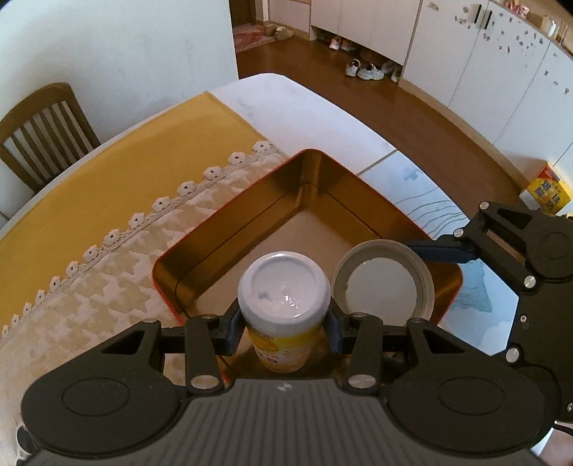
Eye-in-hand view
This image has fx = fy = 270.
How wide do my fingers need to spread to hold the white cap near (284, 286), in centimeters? 4.3 centimeters.
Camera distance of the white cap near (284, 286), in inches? 4.9 inches.
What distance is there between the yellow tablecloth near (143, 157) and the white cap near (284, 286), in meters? 0.298 meters.
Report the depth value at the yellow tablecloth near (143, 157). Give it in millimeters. 313 millimeters.
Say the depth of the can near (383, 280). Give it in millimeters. 170 millimeters.
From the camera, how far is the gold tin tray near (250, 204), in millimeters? 233 millimeters.
